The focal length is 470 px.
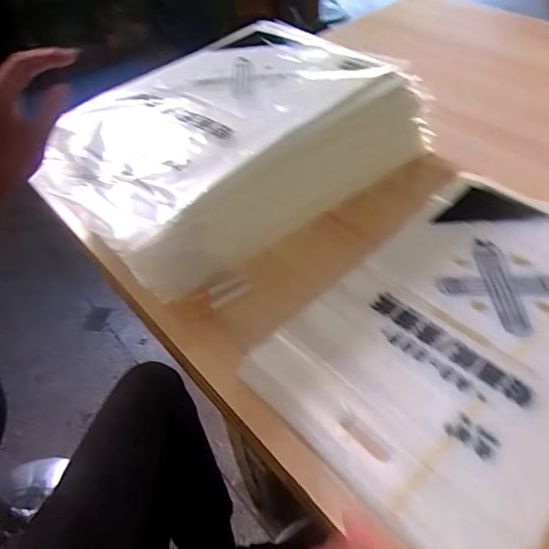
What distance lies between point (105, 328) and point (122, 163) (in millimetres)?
1092

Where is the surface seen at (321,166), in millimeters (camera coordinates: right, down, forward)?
(61, -143, 621)

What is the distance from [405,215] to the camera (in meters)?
0.678

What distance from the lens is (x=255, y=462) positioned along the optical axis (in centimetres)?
98.1

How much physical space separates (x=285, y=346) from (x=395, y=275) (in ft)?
0.595

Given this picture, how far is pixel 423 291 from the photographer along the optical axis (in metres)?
0.594

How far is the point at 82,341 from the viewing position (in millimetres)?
1535

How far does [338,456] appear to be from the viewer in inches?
18.21

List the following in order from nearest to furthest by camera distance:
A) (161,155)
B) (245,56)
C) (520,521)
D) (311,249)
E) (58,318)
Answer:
1. (520,521)
2. (161,155)
3. (311,249)
4. (245,56)
5. (58,318)

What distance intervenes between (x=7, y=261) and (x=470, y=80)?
1.768 meters

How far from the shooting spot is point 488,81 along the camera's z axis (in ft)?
3.305

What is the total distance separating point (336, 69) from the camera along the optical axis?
0.701m

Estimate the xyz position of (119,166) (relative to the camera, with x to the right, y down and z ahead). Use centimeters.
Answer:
(-19.1, -13.3, 58.1)

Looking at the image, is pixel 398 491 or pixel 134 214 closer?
pixel 398 491

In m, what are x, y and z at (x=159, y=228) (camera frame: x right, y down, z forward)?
(-0.121, -0.048, 0.497)

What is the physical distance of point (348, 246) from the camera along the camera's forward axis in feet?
2.159

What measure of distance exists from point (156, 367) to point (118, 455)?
165 mm

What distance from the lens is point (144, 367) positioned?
812 mm

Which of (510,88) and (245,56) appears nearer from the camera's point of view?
(245,56)

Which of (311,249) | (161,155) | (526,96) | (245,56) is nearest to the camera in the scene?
(161,155)

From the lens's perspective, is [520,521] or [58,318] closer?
[520,521]

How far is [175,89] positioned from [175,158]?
18.9 cm

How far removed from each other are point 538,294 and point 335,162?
0.307 metres
